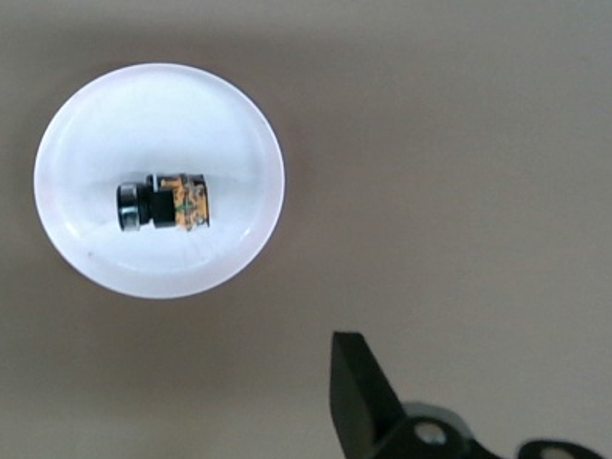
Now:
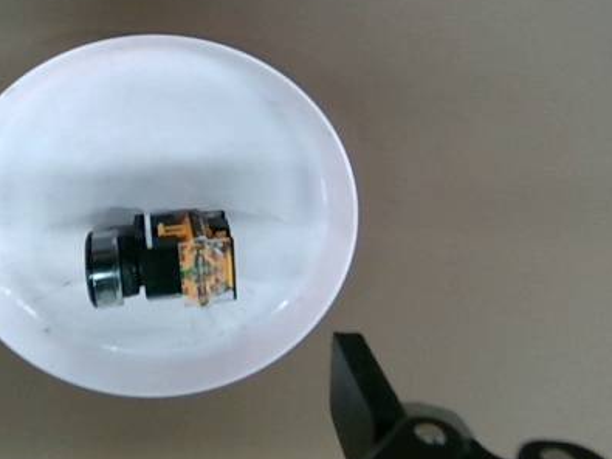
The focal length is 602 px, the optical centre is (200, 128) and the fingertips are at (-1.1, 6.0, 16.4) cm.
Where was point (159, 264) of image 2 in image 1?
[161, 201]
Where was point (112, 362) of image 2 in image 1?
[132, 276]
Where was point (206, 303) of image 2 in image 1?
[190, 229]
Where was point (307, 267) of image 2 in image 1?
[256, 213]
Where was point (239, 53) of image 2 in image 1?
[211, 75]
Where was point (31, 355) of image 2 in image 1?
[82, 269]
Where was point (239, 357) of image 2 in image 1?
[213, 273]
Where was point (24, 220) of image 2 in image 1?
[78, 179]
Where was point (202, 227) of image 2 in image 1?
[188, 181]
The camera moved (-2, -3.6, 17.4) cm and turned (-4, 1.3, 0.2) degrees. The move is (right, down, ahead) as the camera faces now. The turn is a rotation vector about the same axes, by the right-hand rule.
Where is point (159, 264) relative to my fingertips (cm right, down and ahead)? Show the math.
In image 1: (161, 201)
Lens distortion: small
With the camera's turn undone = (161, 201) rotated by (4, -1.3, -0.2) degrees = (148, 159)
Shift in y = 159 - 264 = -105 px
Pixels from centre = 159 - 128 = 31 px
Depth = (focal length · move down - pixels from centre · move ahead) / shift = (602 · (-3.6) - 31 · 17.4) / (-105) = (-2167.2 - 539.4) / (-105) = -2706.6 / (-105) = 25.8 cm
Right of the camera = (x - centre x) · depth / focal length = (159 - 200) · 25.8 / 602 = -1.8 cm
Down from the camera = (y - centre y) · depth / focal length = (264 - 128) · 25.8 / 602 = 5.8 cm
Offset = (right, down, depth) - fingertips = (-1.8, 5.8, 25.8) - (-1.1, 6.0, 16.4) = (-0.7, -0.2, 9.4) cm
Between the fingers? no
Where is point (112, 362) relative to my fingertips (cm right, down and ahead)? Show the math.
In image 1: (132, 276)
Lens distortion: small
With the camera's turn undone = (132, 276) rotated by (4, -1.3, -0.2) degrees = (120, 233)
Shift in y = 233 - 362 = -129 px
Pixels from centre = 233 - 128 = 105 px
Depth = (focal length · move down - pixels from centre · move ahead) / shift = (602 · (-3.6) - 105 · 17.4) / (-129) = (-2167.2 - 1827) / (-129) = -3994.2 / (-129) = 31.0 cm
Right of the camera = (x - centre x) · depth / focal length = (112 - 200) · 31.0 / 602 = -4.5 cm
Down from the camera = (y - centre y) · depth / focal length = (362 - 128) · 31.0 / 602 = 12.0 cm
Offset = (right, down, depth) - fingertips = (-4.5, 12.0, 31.0) - (-1.1, 6.0, 16.4) = (-3.4, 6.0, 14.6) cm
Between the fingers? no
